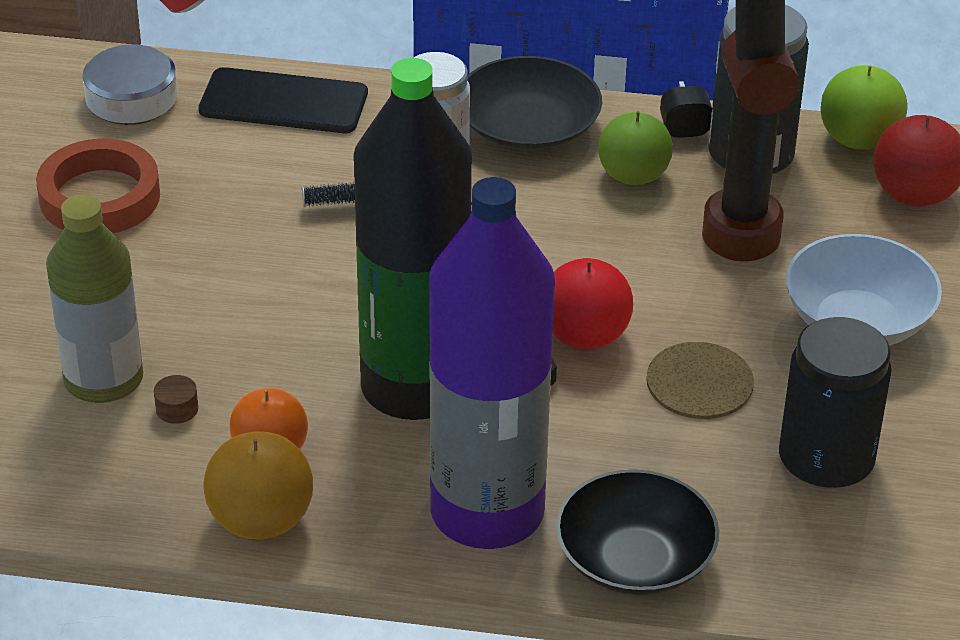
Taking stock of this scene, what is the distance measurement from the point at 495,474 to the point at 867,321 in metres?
0.410

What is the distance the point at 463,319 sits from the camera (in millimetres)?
1614

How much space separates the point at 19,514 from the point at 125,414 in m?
0.129

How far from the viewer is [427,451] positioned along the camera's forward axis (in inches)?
72.44

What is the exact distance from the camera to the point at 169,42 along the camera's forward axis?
11.745 ft

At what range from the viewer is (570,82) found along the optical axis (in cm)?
217.3

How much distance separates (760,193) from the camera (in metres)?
1.980

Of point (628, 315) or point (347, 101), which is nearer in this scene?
point (628, 315)

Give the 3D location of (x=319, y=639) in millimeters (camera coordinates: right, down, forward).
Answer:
(-186, 370, 2710)

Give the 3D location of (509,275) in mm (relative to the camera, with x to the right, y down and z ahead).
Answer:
(20, -30, 1603)

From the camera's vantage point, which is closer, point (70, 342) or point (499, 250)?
point (499, 250)

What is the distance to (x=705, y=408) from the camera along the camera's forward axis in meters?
1.874

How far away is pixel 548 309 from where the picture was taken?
5.363 feet

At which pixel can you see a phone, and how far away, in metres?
(283, 100), 2.163 metres

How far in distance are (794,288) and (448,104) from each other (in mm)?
342

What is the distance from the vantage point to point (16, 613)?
107.61 inches

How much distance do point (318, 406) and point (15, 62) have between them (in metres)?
0.556

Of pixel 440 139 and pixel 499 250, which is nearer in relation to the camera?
pixel 499 250
